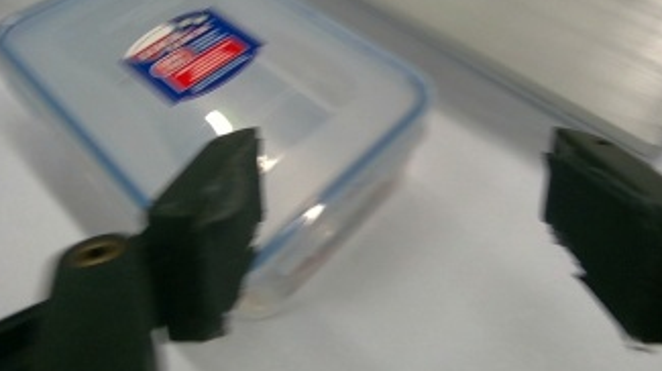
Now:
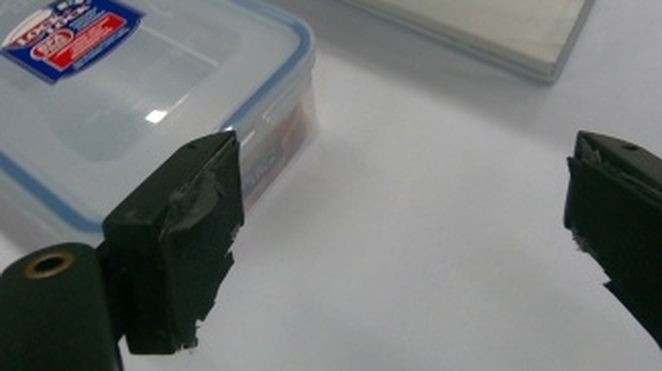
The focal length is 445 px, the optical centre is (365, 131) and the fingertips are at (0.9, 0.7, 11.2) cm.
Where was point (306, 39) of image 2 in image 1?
[423, 96]
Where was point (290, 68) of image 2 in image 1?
[406, 125]
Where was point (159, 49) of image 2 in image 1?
[275, 86]
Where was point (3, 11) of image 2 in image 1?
[125, 21]
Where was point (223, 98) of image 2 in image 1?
[338, 148]
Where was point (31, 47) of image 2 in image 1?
[152, 63]
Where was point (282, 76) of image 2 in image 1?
[398, 133]
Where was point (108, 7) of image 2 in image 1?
[230, 30]
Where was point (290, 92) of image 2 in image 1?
[403, 150]
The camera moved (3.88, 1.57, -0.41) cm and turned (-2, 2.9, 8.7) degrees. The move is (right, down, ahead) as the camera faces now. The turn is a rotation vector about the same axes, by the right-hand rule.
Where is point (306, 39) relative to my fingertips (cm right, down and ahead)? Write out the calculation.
Match in image 1: (423, 96)
Lens distortion: small
Corrected for the turn = (423, 96) rotated by (2, -2.9, -8.7) degrees = (393, 74)
Shift in x = 393 - 306 = 87 px
Pixels from centre = 393 - 365 = 28 px
Depth = (focal length × move right - pixels from centre × move ahead) / shift = (445 × 3.88 - 28 × (-0.41)) / 87 = (1726.6 - (-11.48)) / 87 = 1738.08 / 87 = 20.0 cm
Right of the camera = (x - centre x) × depth / focal length = (306 - 365) × 20.0 / 445 = -2.7 cm
Down from the camera = (y - centre y) × depth / focal length = (39 - 131) × 20.0 / 445 = -4.1 cm
From the fingertips = (right, down, depth) - fingertips = (-2.7, -4.1, 20.0) - (0.9, 0.7, 11.2) = (-3.6, -4.8, 8.8) cm
Between the fingers? no
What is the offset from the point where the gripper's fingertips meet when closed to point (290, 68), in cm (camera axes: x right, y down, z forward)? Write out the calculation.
Match in image 1: (406, 125)
Lens distortion: small
Corrected for the turn = (406, 125) rotated by (2, -2.9, -8.7) degrees = (381, 105)
Shift in x = 381 - 290 = 91 px
Pixels from centre = 381 - 365 = 16 px
Depth = (focal length × move right - pixels from centre × move ahead) / shift = (445 × 3.88 - 16 × (-0.41)) / 91 = (1726.6 - (-6.56)) / 91 = 1733.16 / 91 = 19.0 cm
Right of the camera = (x - centre x) × depth / focal length = (290 - 365) × 19.0 / 445 = -3.2 cm
Down from the camera = (y - centre y) × depth / focal length = (68 - 131) × 19.0 / 445 = -2.7 cm
From the fingertips = (right, down, depth) - fingertips = (-3.2, -2.7, 19.0) - (0.9, 0.7, 11.2) = (-4.1, -3.4, 7.8) cm
Between the fingers? no
